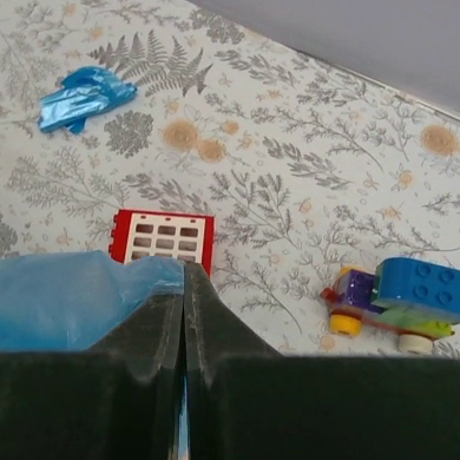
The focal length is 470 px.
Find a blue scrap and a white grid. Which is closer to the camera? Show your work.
Blue scrap: pixel (90, 91), depth ≈ 53.1 cm
White grid: pixel (156, 235), depth ≈ 45.0 cm
Depths: 45.0 < 53.1
Closer to the camera: white grid
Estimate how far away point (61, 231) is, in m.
0.49
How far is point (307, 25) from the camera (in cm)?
56.3
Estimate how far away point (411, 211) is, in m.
0.49
